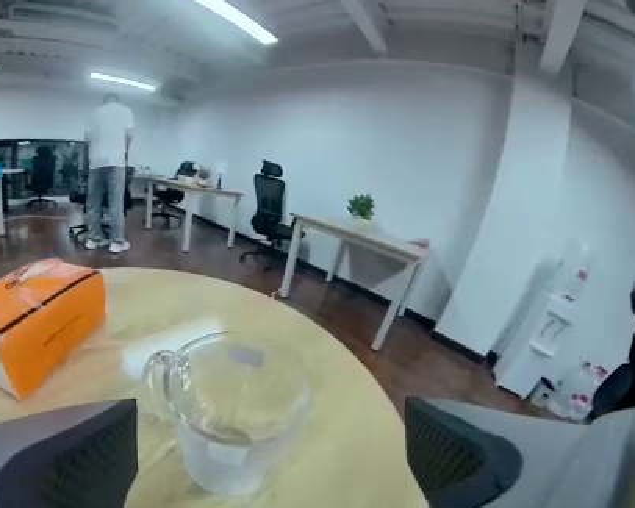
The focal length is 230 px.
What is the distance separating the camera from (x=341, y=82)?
8.349 ft

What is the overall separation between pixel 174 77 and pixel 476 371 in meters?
6.748

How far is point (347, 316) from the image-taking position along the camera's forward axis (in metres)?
2.068

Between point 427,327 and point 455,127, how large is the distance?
1.982 meters

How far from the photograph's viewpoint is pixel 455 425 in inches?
2.37

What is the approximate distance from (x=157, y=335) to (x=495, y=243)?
2.320 metres

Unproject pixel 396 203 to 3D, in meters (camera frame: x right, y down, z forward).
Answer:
(0.810, -0.518, 2.425)

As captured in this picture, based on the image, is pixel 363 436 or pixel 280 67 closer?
pixel 363 436

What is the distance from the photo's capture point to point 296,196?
3.032 m

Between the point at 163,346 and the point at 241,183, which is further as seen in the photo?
the point at 241,183

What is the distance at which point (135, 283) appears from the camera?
316 mm

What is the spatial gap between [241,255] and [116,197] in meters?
1.513

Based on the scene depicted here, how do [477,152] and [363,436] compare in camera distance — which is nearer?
[363,436]

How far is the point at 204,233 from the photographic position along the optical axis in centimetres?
339.9

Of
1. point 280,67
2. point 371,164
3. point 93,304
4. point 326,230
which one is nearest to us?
point 93,304

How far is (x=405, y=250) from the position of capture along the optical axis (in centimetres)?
150.9

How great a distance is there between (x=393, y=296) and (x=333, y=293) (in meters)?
0.654

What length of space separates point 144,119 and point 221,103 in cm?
218.2

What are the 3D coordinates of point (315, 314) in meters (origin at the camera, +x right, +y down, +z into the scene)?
(-0.013, 0.504, 1.916)

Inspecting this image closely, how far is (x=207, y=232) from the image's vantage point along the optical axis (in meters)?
3.499

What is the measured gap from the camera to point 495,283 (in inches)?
71.91

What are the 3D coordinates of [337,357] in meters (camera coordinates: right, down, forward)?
(0.030, 0.142, 0.309)

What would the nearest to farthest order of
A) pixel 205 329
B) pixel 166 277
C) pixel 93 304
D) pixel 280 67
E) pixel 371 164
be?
pixel 93 304 → pixel 205 329 → pixel 166 277 → pixel 371 164 → pixel 280 67
